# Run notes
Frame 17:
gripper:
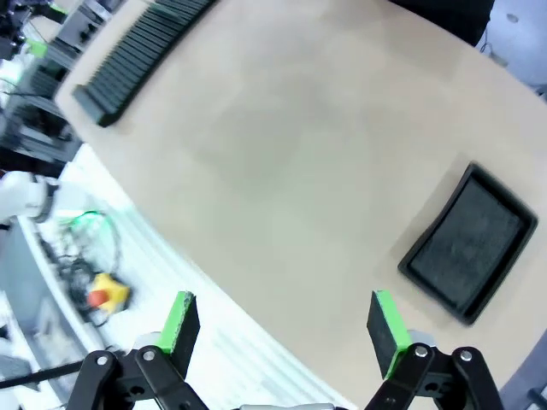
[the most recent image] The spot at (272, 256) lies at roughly 0.456 m from the camera.
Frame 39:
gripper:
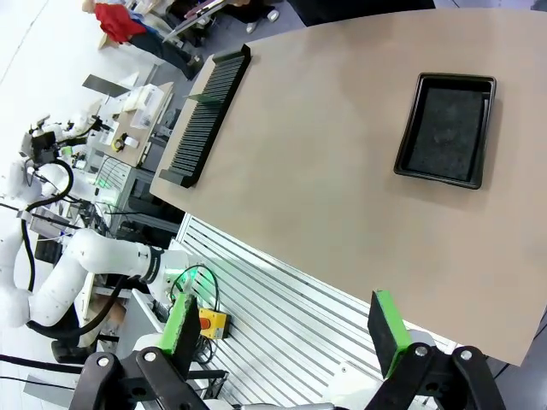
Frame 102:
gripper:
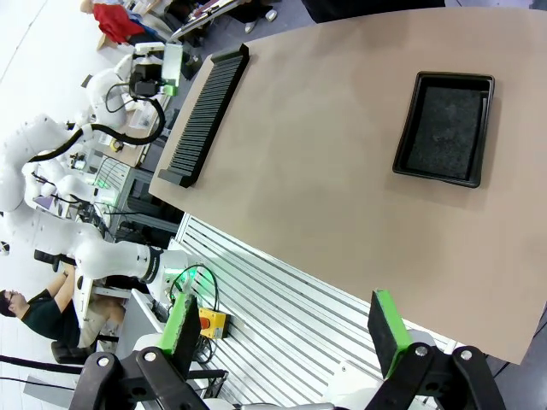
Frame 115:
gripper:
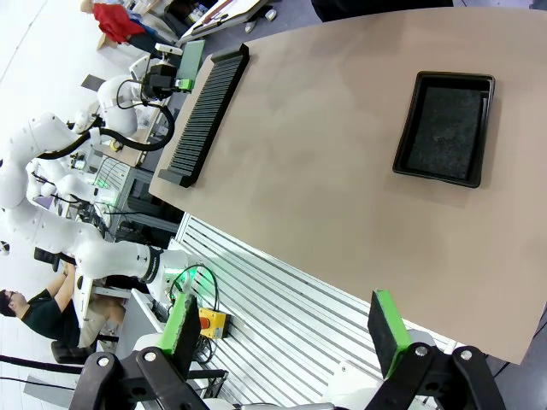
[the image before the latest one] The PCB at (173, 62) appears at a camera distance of 0.683 m.
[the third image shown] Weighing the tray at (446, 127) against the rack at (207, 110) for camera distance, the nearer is the tray.
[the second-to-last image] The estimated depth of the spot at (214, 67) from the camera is 0.983 m.
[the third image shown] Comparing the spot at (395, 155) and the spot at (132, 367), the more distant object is the spot at (395, 155).
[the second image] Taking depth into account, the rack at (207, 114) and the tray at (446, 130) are 0.717 m apart.
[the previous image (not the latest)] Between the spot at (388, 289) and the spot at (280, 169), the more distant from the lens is the spot at (280, 169).
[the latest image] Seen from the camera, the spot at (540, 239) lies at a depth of 0.291 m.
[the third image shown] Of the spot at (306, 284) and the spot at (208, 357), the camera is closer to the spot at (306, 284).
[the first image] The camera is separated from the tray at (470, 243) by 0.362 m.
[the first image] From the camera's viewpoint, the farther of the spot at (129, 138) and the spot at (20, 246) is the spot at (20, 246).
